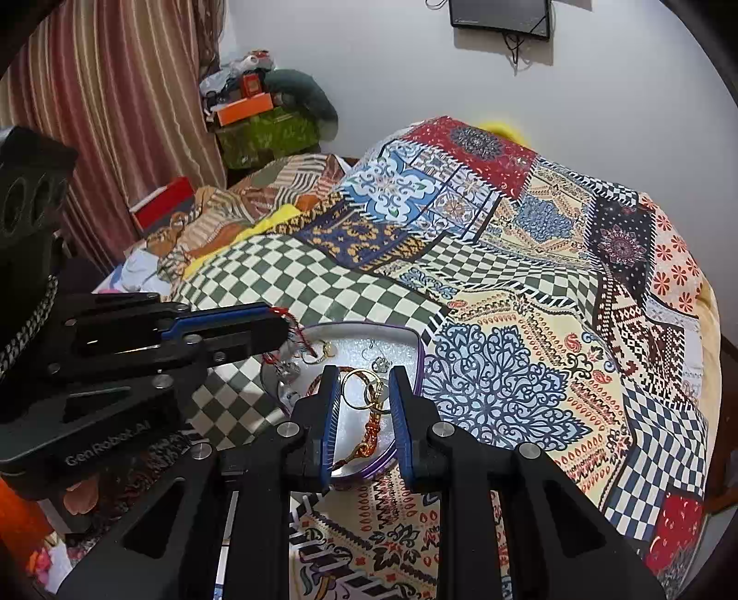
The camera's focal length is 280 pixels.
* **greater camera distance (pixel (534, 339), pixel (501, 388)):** pixel (534, 339)
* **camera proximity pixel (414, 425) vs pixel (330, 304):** pixel (414, 425)
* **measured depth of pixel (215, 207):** 78.4 cm
